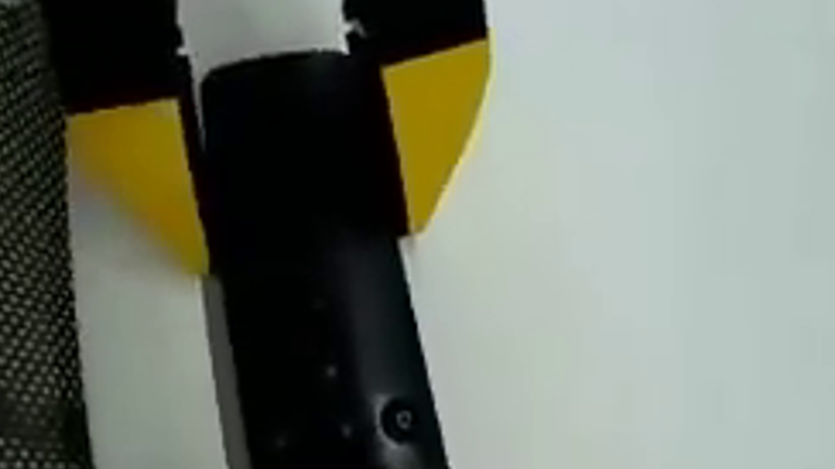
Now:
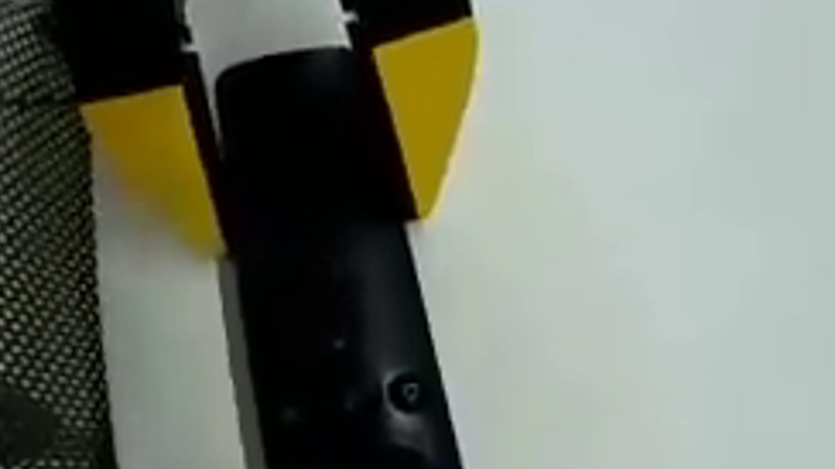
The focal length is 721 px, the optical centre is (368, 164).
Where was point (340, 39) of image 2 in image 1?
[336, 44]
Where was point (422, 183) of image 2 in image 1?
[419, 200]
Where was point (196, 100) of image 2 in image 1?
[187, 110]
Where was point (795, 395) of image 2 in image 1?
[774, 419]
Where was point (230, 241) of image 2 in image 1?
[215, 255]
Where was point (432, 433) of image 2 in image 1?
[423, 462]
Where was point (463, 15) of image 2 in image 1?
[479, 35]
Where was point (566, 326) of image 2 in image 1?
[555, 348]
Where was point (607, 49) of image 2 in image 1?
[602, 63]
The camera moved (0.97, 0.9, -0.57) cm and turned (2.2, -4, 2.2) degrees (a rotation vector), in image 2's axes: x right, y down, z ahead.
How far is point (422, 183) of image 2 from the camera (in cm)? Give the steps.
In image 1: (419, 200)
Lens distortion: small
With the camera's turn undone = (419, 200) rotated by (-2.2, 4, -2.2) degrees = (472, 225)
Parallax in x = 472 - 422 = 50 px
Pixels from centre = 472 - 368 = 104 px
Depth = (focal length * move right - pixels from centre * move ahead) / parallax = (721 * 0.97 - 104 * (-0.57)) / 50 = (699.37 - (-59.28)) / 50 = 758.65 / 50 = 15.2 cm
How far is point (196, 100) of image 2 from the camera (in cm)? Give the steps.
In image 1: (187, 110)
Lens distortion: small
With the camera's turn undone = (187, 110) rotated by (-2.2, 4, -2.2) degrees = (239, 144)
Parallax in y = 144 - 100 = 44 px
Pixels from centre = 144 - 164 = -20 px
Depth = (focal length * move down - pixels from centre * move ahead) / parallax = (721 * 0.9 - (-20) * (-0.57)) / 44 = (648.9 - 11.4) / 44 = 637.5 / 44 = 14.5 cm
